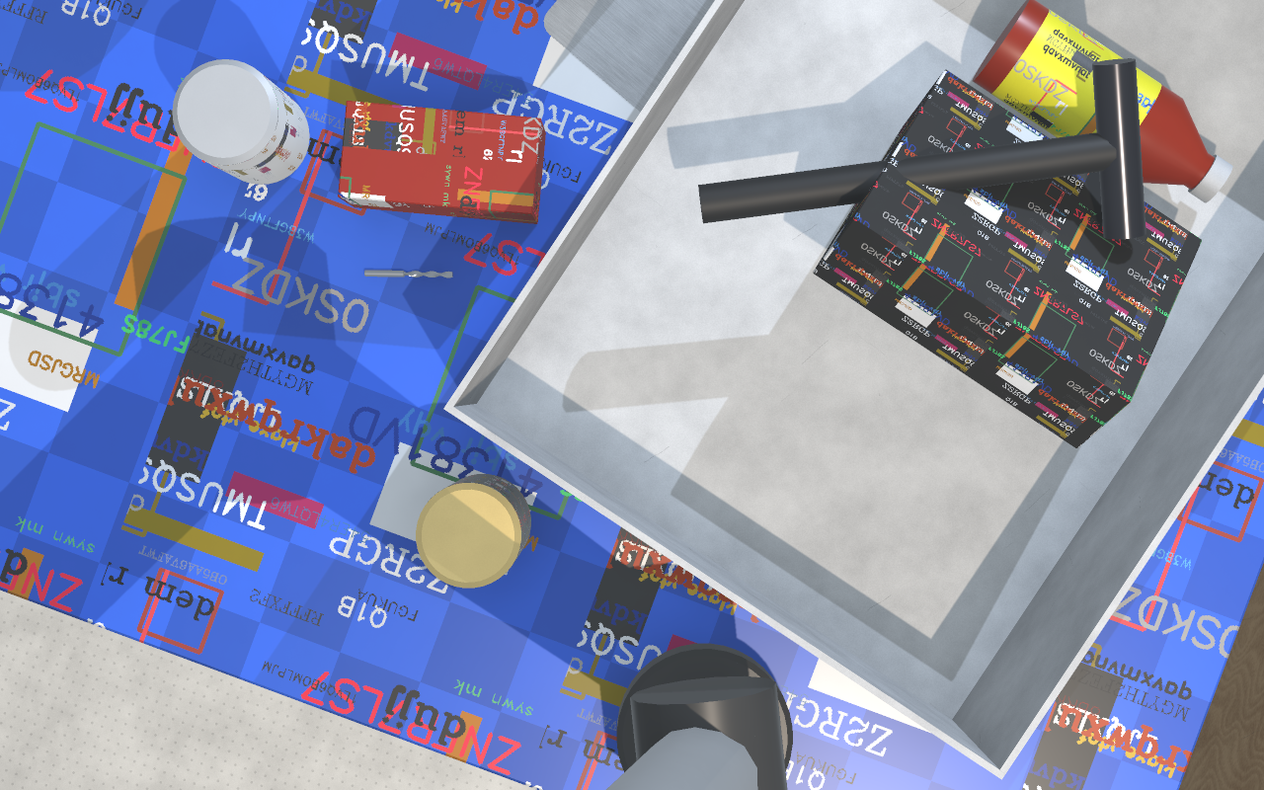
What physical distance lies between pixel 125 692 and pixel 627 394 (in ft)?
3.172

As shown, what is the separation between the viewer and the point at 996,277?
1.156m

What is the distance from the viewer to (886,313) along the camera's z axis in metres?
1.190

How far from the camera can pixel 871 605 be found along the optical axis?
4.213ft

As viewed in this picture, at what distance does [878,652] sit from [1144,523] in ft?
0.718

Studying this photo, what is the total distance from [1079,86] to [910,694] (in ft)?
1.370

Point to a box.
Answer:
[1010,271]

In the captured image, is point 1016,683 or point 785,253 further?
point 785,253

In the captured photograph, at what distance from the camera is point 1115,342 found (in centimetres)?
116.2

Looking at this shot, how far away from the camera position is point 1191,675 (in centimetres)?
128.7

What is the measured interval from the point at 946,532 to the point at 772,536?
0.391 ft

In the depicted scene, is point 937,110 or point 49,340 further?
point 49,340

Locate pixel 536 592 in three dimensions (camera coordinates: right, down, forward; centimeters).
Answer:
(-6.5, 13.6, 128.7)

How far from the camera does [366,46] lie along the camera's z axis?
1285 millimetres

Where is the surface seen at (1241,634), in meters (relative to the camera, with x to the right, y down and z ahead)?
(0.583, 0.229, 1.792)

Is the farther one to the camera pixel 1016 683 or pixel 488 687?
pixel 488 687

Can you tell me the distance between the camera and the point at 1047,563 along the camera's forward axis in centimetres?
128.4

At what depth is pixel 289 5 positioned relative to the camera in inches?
50.58

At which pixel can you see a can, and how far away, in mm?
[473,530], 1165 mm
